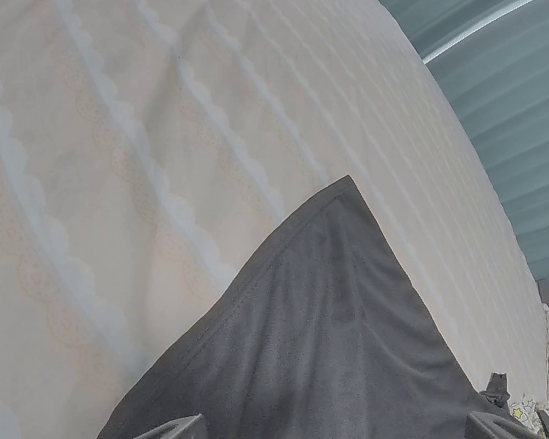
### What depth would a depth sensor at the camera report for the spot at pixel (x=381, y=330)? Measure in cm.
23.9 centimeters

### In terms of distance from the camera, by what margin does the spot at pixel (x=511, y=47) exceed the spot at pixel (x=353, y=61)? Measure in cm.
46.3 centimeters

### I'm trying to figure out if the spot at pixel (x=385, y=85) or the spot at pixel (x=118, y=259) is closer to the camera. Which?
The spot at pixel (x=118, y=259)

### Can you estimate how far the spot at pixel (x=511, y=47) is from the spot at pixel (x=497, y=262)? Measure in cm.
109.2 centimeters

